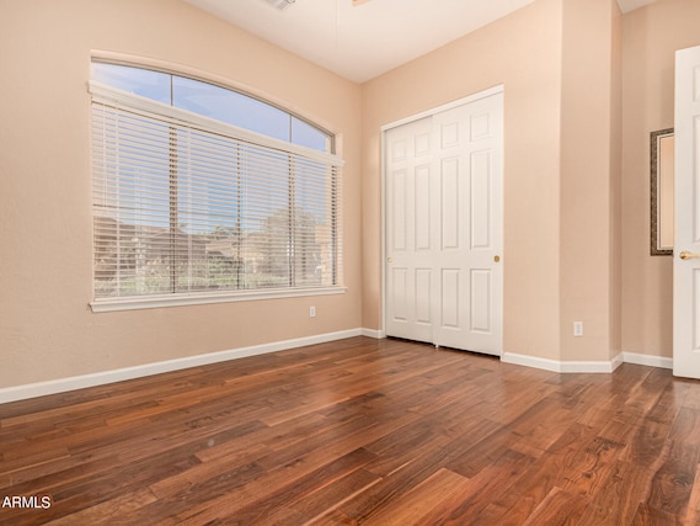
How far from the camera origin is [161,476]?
5.60 feet

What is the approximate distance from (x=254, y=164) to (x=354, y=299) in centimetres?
206

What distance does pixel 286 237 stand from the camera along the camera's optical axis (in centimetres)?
428

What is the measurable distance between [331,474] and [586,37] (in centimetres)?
383

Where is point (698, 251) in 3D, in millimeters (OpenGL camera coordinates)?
(2703, 87, -2939)

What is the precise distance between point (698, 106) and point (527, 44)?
4.67ft

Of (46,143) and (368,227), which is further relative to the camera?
(368,227)

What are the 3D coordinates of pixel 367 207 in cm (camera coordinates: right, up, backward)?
(22, 71, -494)

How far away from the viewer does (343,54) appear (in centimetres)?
429

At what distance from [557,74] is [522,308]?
2039mm

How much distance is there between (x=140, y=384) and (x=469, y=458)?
2.45m

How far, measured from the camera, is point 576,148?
3.24 metres

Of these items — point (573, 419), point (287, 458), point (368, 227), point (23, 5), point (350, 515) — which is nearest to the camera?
point (350, 515)

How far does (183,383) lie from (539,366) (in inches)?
116

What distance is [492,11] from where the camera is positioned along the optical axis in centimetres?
353

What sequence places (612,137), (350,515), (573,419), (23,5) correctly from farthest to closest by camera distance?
(612,137) → (23,5) → (573,419) → (350,515)

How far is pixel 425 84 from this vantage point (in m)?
4.29

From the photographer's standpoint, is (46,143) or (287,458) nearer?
(287,458)

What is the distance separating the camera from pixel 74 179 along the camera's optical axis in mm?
2882

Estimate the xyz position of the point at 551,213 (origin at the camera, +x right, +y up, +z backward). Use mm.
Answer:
(1744, 426, -3297)

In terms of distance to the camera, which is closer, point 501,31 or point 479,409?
point 479,409

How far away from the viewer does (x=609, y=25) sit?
10.4 ft

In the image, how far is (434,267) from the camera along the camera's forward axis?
14.0 feet
